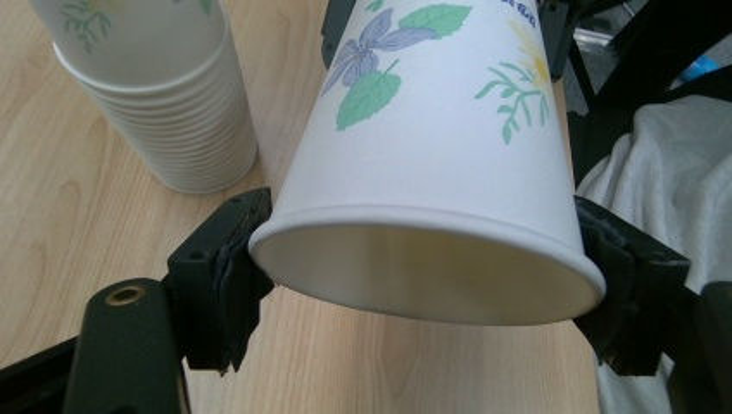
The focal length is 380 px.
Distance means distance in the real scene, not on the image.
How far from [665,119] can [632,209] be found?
4.35 inches

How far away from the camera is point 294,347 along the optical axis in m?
0.218

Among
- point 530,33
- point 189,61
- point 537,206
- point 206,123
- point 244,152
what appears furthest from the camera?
point 244,152

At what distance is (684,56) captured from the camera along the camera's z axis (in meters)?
0.383

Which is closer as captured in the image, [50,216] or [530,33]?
[530,33]

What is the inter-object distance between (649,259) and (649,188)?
26.6 cm

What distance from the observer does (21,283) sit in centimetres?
21.3

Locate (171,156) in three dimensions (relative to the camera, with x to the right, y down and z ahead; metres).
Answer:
(-0.105, -0.028, 0.202)

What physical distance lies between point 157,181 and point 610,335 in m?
0.258

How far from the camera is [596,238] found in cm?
7.5

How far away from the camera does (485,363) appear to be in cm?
22.9

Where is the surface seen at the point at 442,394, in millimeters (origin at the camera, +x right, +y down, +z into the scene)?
(45, 110, 219)

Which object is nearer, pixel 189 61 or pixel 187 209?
pixel 189 61

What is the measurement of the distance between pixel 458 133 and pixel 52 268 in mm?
258

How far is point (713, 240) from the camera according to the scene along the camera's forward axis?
245 mm

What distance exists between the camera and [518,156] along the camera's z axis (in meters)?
0.063

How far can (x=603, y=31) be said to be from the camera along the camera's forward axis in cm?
135.1

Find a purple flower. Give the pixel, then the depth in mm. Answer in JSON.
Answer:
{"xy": [372, 47], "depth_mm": 77}
